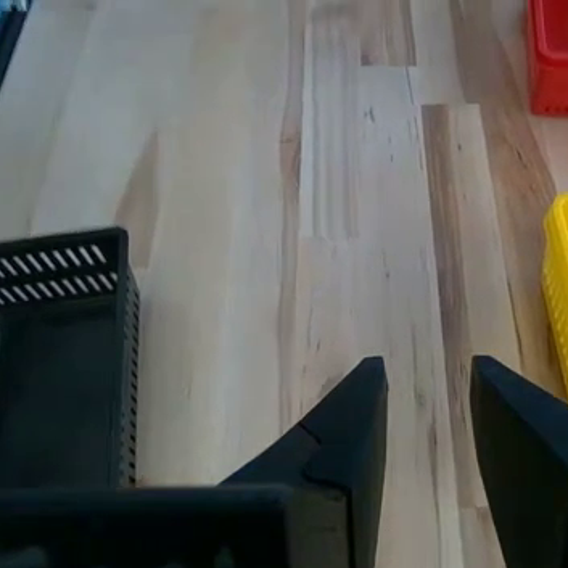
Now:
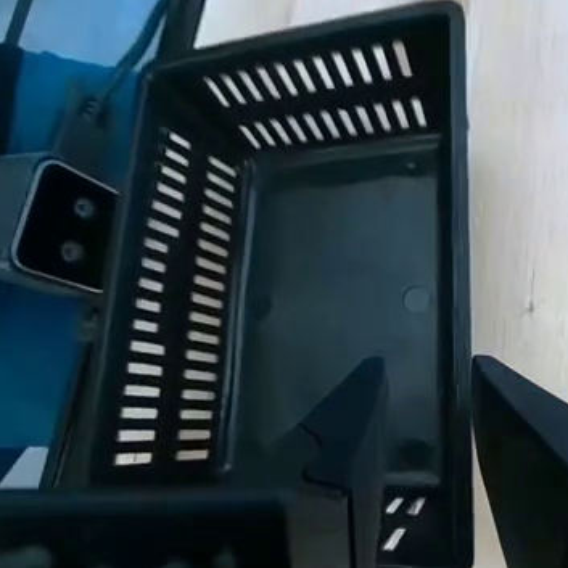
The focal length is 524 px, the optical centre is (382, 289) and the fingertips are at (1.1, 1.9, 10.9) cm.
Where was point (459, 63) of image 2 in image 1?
[125, 257]
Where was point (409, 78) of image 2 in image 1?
[105, 263]
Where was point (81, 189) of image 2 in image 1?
out of view
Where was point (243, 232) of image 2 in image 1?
out of view
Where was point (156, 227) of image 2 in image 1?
out of view
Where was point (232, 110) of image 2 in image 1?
out of view
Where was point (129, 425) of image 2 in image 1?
out of view
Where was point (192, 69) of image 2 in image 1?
out of view
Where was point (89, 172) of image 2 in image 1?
out of view
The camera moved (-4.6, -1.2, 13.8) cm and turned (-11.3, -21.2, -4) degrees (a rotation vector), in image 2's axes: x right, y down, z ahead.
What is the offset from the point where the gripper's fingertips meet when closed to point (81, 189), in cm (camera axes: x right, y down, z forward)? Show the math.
In image 1: out of view, so can't triangulate
Depth by eye ≈ 19.3 cm
Right of the camera ≈ -11.2 cm
Down from the camera ≈ -3.8 cm
From the fingertips = (right, down, depth) - fingertips = (-11.2, -3.8, 19.3) - (1.1, 1.9, 10.9) = (-12.3, -5.7, 8.4) cm
Between the fingers? no
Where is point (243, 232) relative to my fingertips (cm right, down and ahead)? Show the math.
In image 1: out of view, so can't triangulate
Depth by eye ≈ 20.4 cm
Right of the camera = (x - centre x) * depth / focal length = (243 - 382) * 20.4 / 524 = -5.4 cm
Down from the camera = (y - centre y) * depth / focal length = (232 - 289) * 20.4 / 524 = -2.2 cm
From the fingertips = (right, down, depth) - fingertips = (-5.4, -2.2, 20.4) - (1.1, 1.9, 10.9) = (-6.5, -4.1, 9.5) cm
Between the fingers? no
